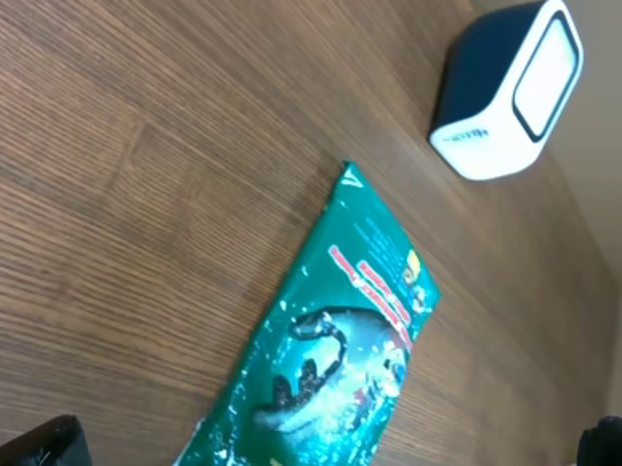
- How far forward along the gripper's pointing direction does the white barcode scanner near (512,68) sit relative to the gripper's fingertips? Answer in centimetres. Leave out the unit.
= 32.0
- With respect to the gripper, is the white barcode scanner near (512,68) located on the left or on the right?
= right
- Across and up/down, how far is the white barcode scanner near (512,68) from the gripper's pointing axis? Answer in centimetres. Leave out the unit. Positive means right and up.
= (12.2, 3.3)
